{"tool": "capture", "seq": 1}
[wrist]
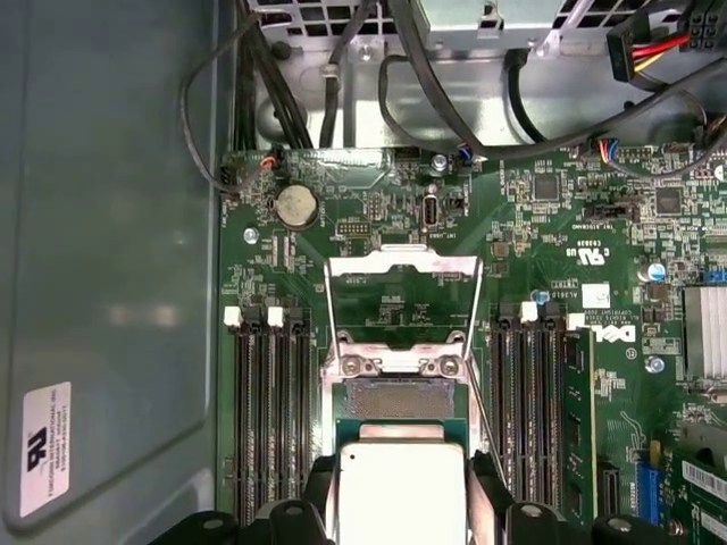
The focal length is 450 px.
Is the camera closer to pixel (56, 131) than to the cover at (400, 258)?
Yes.
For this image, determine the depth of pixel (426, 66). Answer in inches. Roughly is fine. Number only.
6
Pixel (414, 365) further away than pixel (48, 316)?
Yes.
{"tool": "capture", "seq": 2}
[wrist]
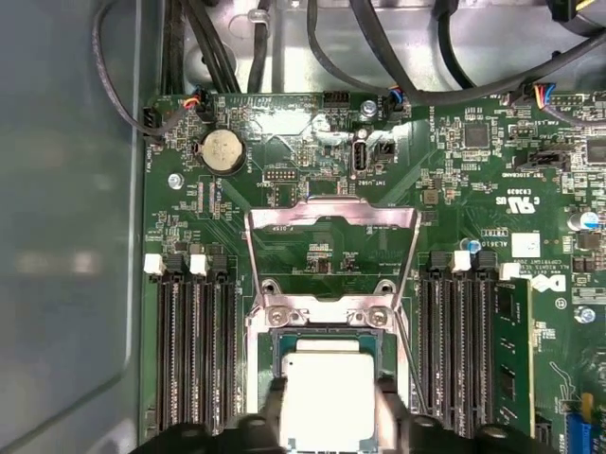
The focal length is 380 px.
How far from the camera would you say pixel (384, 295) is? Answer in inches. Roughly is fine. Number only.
7
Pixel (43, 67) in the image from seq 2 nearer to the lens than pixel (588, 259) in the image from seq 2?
Yes.
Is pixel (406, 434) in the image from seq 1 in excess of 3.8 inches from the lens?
Yes.
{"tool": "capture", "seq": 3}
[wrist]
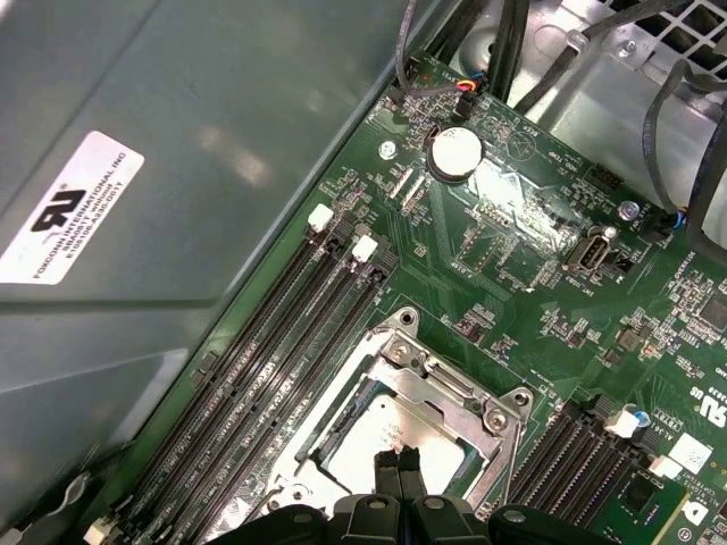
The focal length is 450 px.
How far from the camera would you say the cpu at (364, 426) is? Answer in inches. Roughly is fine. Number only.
7
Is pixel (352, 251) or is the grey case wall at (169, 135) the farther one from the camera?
pixel (352, 251)
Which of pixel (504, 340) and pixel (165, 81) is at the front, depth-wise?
pixel (165, 81)
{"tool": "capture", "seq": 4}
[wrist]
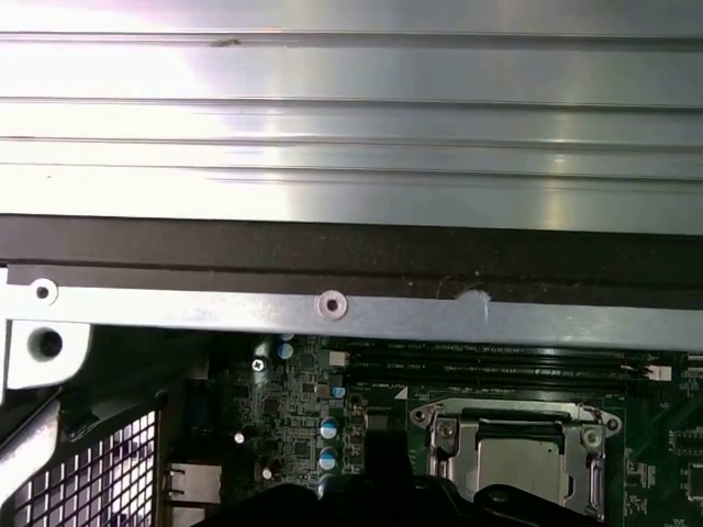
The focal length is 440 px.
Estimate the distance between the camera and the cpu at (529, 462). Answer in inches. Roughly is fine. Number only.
8
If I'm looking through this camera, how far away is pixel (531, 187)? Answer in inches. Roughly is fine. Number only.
10
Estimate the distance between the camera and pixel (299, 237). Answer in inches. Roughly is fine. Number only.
3
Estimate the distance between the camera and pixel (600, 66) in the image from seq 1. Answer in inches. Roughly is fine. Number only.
9
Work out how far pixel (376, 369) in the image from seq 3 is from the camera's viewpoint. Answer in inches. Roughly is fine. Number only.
7
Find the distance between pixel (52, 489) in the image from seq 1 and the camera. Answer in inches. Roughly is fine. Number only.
5
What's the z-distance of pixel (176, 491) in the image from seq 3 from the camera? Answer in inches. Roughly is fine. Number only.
7
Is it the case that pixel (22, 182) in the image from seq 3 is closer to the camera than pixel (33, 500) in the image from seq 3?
Yes.
